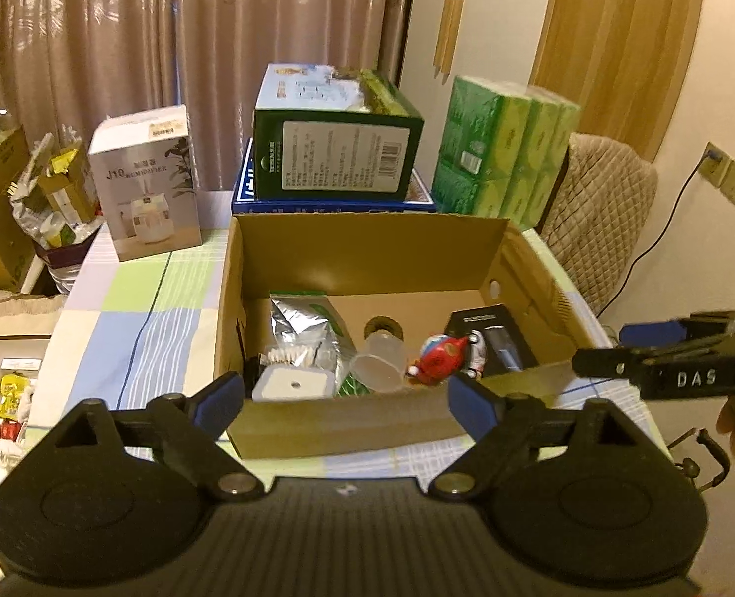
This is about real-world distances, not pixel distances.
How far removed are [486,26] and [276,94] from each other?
1.904ft

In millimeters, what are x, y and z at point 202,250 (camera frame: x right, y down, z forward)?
(-240, -69, 499)

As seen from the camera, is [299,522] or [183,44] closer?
[299,522]

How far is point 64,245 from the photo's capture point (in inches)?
29.63

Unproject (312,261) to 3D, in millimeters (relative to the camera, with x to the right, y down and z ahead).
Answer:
(-63, -42, 422)

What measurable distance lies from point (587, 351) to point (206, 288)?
1.410ft

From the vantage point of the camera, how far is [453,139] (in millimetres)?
493

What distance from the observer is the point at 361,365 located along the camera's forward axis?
0.363m

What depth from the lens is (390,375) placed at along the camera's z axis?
0.371 m

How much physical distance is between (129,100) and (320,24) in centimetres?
79.1

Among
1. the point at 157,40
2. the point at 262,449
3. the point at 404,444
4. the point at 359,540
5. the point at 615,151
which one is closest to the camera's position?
the point at 359,540

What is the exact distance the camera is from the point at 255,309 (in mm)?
433

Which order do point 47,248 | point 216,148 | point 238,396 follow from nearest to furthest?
point 238,396
point 47,248
point 216,148

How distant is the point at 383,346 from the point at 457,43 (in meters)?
0.828

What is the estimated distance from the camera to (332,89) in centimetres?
44.2

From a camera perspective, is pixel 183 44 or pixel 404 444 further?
pixel 183 44

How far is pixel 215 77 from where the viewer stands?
3.660 ft

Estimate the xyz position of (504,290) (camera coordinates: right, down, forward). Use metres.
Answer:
(0.177, -0.010, 0.456)

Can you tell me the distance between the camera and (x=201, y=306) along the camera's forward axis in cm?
43.0

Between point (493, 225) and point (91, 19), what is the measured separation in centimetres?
151.0

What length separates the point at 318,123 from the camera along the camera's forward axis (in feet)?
1.265

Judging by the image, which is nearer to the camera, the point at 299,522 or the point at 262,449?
the point at 299,522

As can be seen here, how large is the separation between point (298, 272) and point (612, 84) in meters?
0.759
